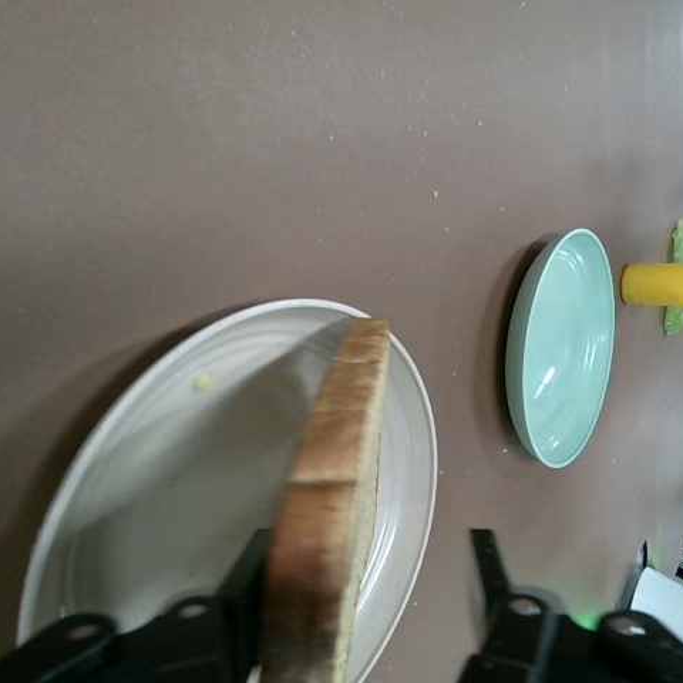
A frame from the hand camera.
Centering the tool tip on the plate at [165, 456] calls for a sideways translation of 8.1 cm left.
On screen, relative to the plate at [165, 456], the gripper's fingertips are lower.
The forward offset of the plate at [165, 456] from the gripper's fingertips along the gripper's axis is 4.3 cm.
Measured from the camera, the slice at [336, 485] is 13.5 cm away.
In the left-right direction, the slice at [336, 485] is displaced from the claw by 0.8 cm left.
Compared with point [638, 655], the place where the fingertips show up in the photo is higher.
